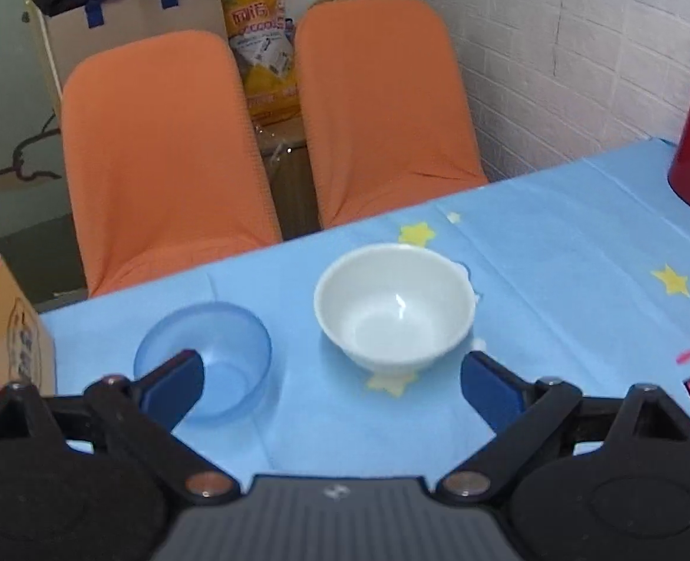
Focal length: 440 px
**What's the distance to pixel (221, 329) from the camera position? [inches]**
Approx. 13 in

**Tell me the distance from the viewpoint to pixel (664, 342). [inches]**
Approx. 12 in

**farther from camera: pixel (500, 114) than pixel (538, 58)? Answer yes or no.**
Yes

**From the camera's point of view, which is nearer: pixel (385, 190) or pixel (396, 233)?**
Pixel (396, 233)

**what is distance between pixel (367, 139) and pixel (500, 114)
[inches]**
Approx. 15 in

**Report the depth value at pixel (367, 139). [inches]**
Approx. 34 in

